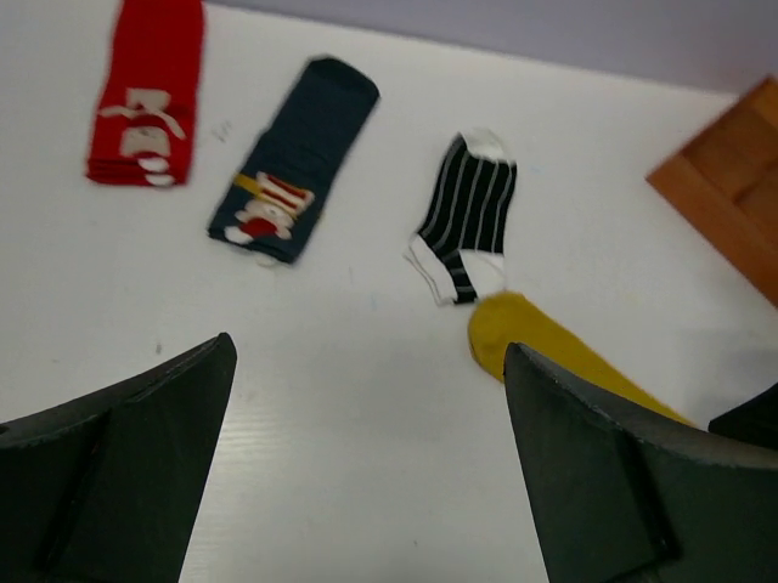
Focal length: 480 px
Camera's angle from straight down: 27 deg
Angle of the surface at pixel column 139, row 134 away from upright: 88 deg
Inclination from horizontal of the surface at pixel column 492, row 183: 5 deg
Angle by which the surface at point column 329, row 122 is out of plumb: 85 deg
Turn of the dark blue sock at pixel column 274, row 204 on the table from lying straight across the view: 71 deg
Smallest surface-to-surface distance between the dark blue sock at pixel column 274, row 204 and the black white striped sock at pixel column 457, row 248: 8 centimetres
